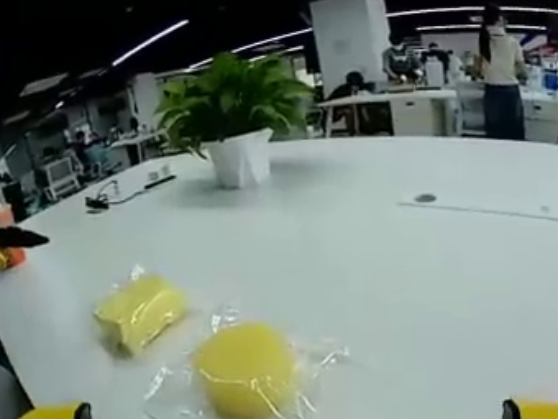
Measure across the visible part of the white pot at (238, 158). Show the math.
Physical span ≈ 13.0 cm
Opposite edges: (215, 168), (268, 155)
Apparent span = √((268 − 215)² + (168 − 155)²) = 55 px
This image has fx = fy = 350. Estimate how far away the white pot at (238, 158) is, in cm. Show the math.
Depth = focal length × physical span ÷ apparent span = 350 × 13.0 ÷ 55 = 82.7 cm
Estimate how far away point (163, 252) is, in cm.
56.7
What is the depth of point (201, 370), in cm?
25.3
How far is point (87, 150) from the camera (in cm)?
520.0
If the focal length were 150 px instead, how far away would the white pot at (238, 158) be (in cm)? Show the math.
Depth = focal length × physical span ÷ apparent span = 150 × 13.0 ÷ 55 = 35.5 cm
